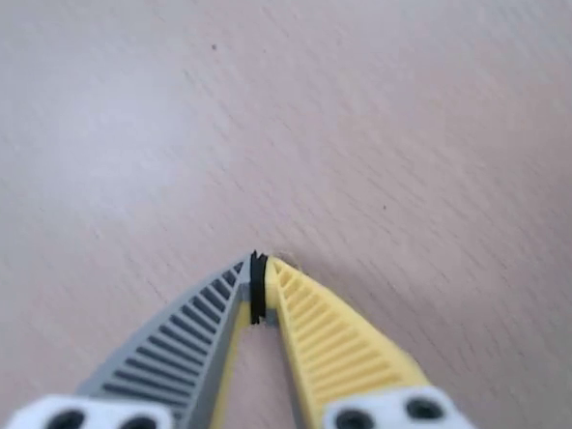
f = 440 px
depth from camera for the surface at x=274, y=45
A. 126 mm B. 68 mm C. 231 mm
A.
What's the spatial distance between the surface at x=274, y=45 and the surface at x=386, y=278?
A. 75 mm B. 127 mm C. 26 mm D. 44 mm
A.
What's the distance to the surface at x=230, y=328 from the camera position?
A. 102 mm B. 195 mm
A.
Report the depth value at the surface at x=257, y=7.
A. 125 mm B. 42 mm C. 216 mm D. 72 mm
A.
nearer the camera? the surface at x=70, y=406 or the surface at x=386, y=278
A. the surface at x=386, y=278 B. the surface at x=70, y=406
B.
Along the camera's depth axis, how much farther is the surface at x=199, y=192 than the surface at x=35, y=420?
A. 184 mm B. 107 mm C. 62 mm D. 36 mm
C.
